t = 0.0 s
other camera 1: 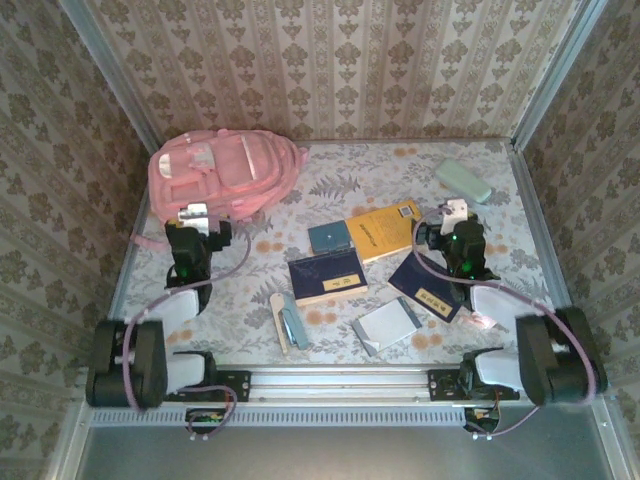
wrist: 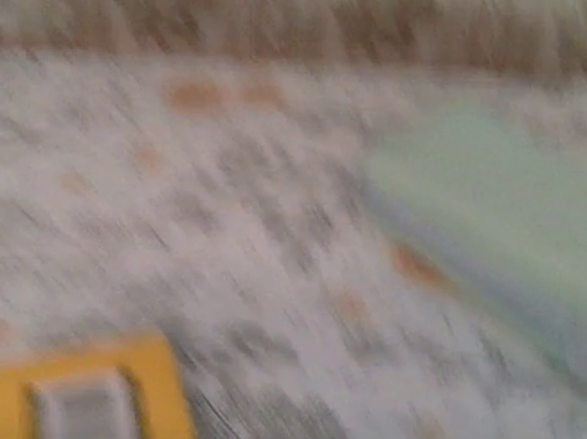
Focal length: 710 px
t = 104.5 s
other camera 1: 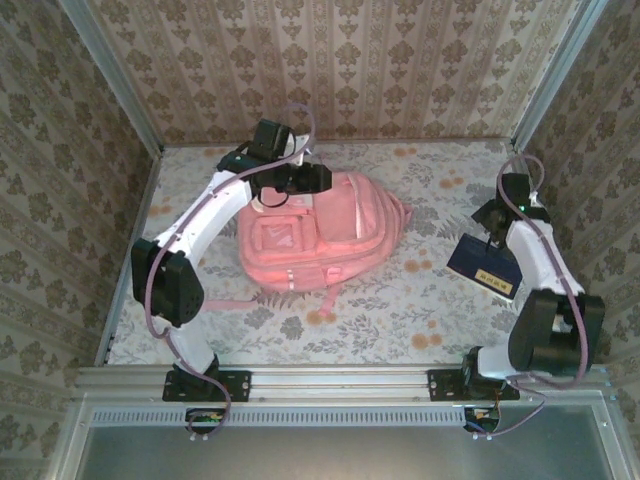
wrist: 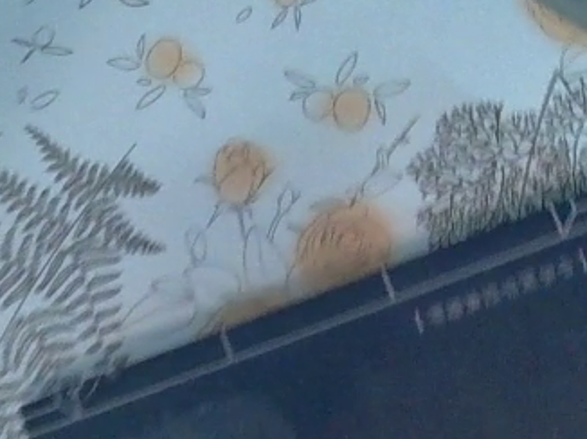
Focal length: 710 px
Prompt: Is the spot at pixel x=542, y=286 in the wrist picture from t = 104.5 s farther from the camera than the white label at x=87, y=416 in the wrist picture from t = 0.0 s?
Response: no

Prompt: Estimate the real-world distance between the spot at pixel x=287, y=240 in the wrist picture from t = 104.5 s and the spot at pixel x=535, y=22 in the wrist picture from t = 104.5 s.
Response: 96 millimetres

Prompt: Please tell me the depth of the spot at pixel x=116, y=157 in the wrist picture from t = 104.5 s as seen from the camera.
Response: 221 millimetres

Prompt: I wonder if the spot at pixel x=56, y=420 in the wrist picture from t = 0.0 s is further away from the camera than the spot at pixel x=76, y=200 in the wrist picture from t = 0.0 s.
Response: no

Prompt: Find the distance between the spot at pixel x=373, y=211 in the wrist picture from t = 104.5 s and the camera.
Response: 213 millimetres

